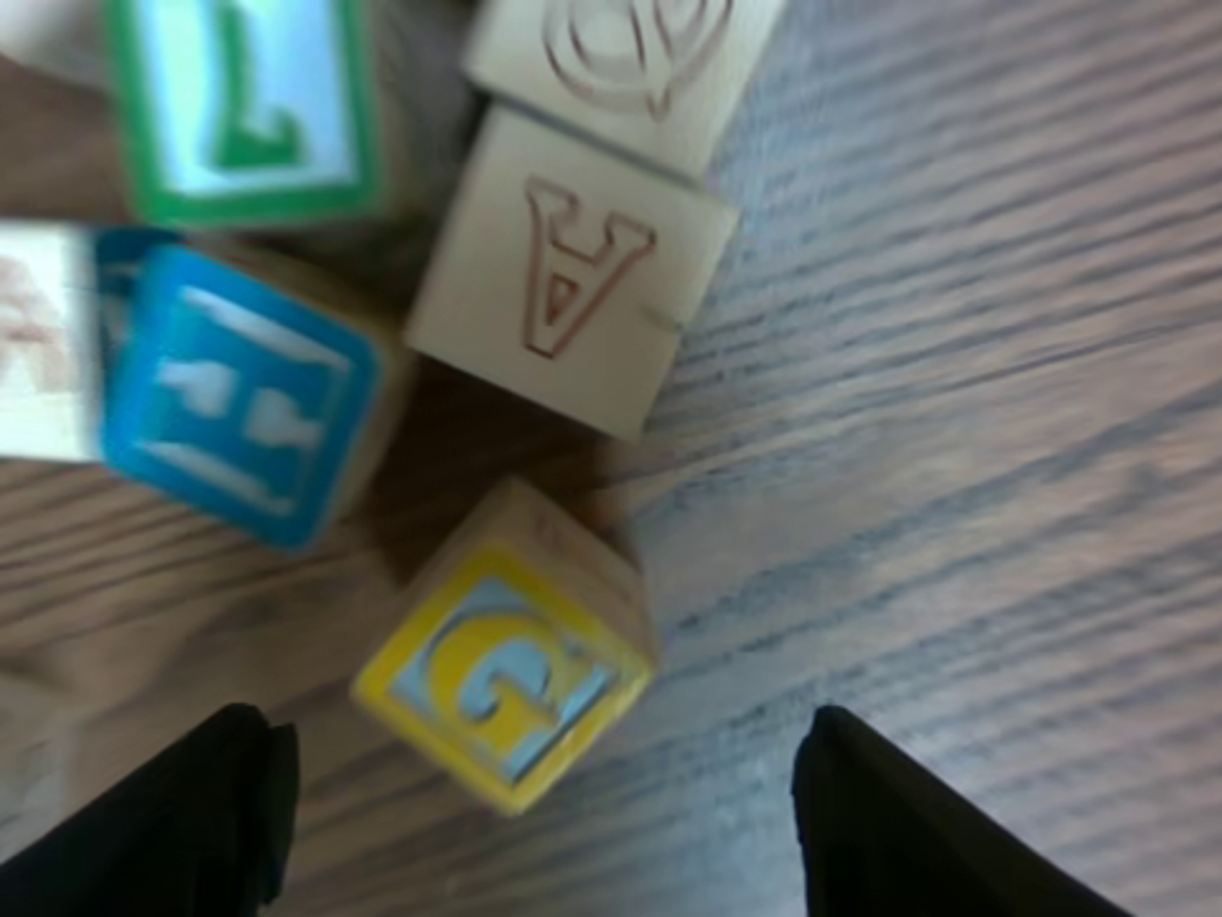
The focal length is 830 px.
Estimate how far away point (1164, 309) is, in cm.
11.6
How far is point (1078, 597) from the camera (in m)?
0.127
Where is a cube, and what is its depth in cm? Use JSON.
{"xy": [507, 673], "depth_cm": 10.8}
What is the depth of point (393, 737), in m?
0.147
